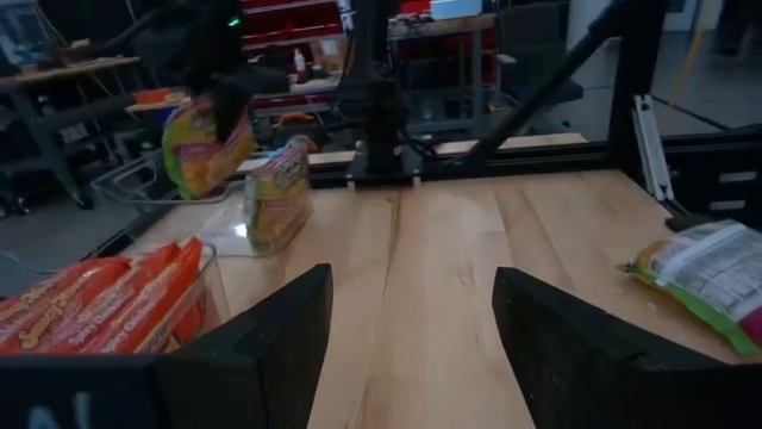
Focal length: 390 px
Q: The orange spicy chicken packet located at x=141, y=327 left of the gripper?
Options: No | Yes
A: Yes
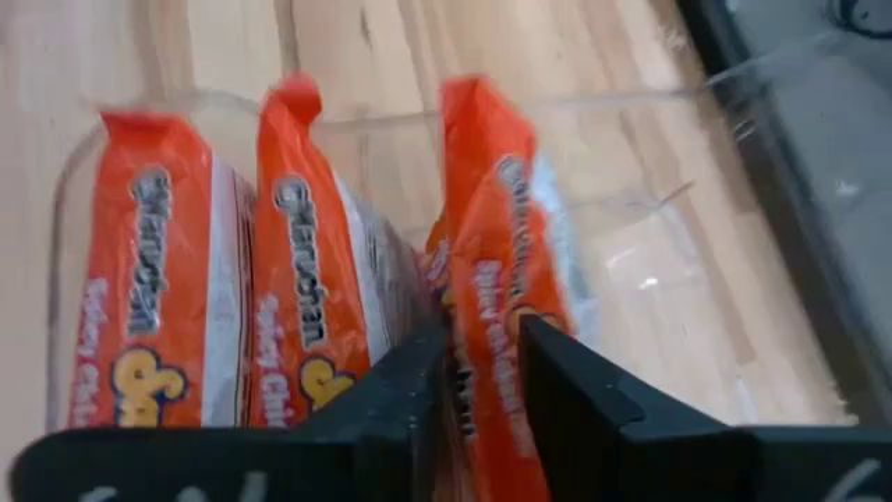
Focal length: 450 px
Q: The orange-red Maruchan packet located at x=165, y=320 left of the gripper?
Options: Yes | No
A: Yes
